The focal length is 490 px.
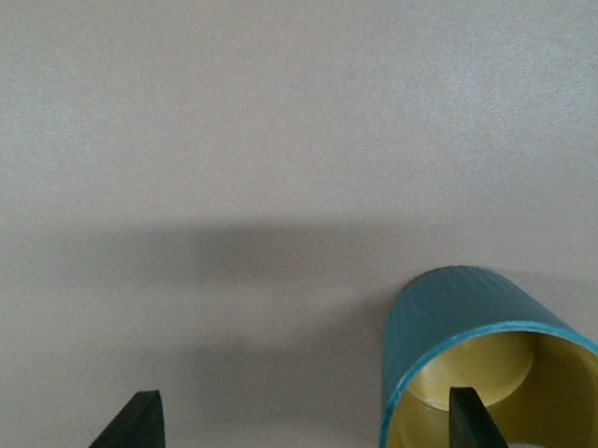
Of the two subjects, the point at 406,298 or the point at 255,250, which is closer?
the point at 406,298

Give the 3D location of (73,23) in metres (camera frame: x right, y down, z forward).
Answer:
(-0.109, -0.097, 0.243)

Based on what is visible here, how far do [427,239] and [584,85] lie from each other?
9.9 cm

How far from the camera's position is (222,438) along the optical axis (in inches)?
10.12

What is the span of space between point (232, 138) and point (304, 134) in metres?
0.04

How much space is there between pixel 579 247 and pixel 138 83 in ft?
0.73

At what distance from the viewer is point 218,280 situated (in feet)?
0.81

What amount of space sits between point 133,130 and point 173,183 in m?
0.03

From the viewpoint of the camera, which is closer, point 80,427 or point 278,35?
point 278,35

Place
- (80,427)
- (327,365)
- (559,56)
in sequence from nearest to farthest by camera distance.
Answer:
(559,56)
(327,365)
(80,427)

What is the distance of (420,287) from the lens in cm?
21.4

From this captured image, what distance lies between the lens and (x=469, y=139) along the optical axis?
219 millimetres

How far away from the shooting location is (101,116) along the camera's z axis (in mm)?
247

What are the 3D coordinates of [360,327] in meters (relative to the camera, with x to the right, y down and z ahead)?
(0.030, 0.051, 0.238)

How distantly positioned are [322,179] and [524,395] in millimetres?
137

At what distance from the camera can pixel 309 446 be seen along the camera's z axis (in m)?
0.25

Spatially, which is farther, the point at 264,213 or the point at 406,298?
the point at 264,213

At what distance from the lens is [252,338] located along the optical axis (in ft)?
0.81

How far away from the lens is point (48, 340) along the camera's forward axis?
0.874ft

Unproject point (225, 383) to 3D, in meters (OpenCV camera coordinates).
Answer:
(-0.037, 0.081, 0.253)

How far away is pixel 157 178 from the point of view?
24.6 cm

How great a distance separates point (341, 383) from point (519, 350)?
0.09 meters

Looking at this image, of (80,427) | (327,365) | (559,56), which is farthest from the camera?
(80,427)
